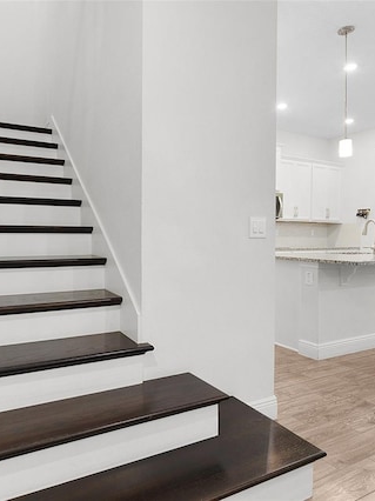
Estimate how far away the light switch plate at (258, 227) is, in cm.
218.8
